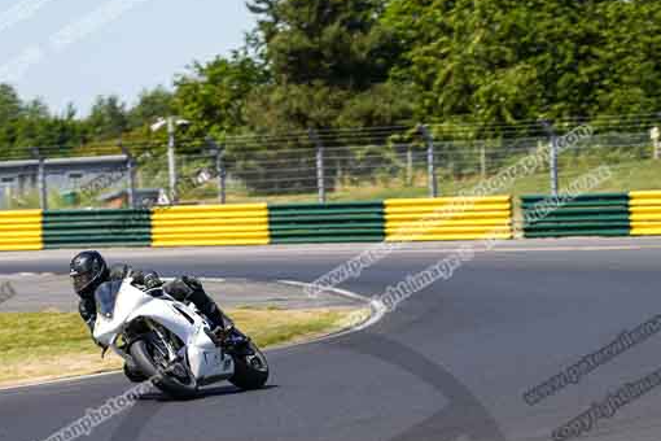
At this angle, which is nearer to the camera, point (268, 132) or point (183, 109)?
point (268, 132)

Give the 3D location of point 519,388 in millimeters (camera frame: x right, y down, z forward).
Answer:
(1374, 1223, 10345)

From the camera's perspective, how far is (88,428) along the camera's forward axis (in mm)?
9308

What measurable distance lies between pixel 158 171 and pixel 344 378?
24.2 metres

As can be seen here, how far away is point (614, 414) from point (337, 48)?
171 feet

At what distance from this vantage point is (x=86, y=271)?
1047 centimetres

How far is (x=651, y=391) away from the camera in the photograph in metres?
9.94

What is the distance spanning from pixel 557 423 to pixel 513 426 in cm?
28

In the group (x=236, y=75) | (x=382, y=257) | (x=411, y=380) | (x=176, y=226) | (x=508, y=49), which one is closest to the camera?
(x=411, y=380)

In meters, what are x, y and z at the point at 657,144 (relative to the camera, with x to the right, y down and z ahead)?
(6.80, -1.58, 29.48)

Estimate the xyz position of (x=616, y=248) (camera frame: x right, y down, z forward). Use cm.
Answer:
(497, 48, 2465)

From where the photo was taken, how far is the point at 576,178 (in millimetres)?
29637

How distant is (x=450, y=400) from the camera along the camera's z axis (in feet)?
32.2

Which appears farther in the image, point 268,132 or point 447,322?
point 268,132

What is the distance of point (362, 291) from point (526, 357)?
7631mm

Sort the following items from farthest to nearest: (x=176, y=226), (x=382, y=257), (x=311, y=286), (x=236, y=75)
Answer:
(x=236, y=75)
(x=176, y=226)
(x=382, y=257)
(x=311, y=286)

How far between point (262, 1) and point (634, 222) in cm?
4262

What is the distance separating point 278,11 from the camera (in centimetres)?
6151

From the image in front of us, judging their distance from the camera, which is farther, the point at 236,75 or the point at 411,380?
the point at 236,75

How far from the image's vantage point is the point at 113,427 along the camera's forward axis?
9295 mm

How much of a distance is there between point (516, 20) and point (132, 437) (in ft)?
160

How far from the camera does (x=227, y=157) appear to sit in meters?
31.4

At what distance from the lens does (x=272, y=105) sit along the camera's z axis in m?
59.0
